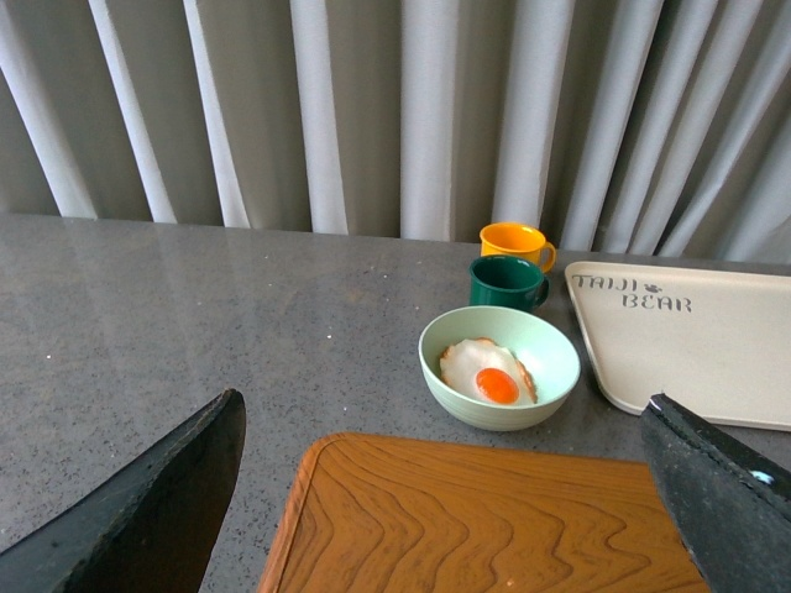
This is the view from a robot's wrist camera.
> The wooden board near [388, 513]: nearer than 300mm to the end effector's fingertips?
Yes
